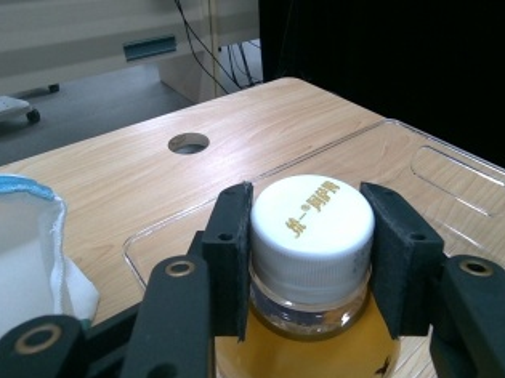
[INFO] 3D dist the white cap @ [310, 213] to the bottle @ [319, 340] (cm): 3.1
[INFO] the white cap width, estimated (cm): 2.9
